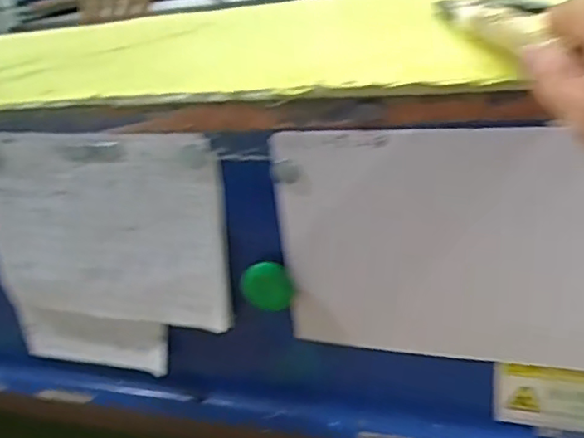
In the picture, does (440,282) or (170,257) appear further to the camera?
(170,257)

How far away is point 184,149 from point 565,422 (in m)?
0.33

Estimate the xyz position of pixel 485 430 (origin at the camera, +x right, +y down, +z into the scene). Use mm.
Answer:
(144, 157, 450)

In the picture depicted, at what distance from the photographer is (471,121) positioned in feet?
1.17

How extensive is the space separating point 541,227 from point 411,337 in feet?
0.40

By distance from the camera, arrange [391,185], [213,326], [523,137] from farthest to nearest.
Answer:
1. [213,326]
2. [391,185]
3. [523,137]

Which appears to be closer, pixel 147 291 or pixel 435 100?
pixel 435 100

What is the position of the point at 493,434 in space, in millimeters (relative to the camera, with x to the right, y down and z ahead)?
(149, 159, 449)

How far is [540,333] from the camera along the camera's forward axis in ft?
1.35

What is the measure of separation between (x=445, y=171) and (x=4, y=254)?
37.3cm

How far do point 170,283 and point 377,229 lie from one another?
6.85 inches

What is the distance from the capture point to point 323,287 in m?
0.44

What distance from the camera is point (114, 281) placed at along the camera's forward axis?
1.619ft

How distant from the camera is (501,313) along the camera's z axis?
417 millimetres

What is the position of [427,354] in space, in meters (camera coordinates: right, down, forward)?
(0.099, 0.099, 0.442)

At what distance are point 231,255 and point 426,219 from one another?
14.6 cm

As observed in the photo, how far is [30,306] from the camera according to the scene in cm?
55.4

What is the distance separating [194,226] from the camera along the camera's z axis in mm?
459

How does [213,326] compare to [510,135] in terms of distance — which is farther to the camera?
[213,326]

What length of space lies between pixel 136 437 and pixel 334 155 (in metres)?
0.47

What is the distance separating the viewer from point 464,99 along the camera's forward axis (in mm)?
351

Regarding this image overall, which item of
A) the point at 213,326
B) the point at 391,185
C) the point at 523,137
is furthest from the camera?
the point at 213,326

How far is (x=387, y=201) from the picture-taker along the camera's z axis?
0.41 meters
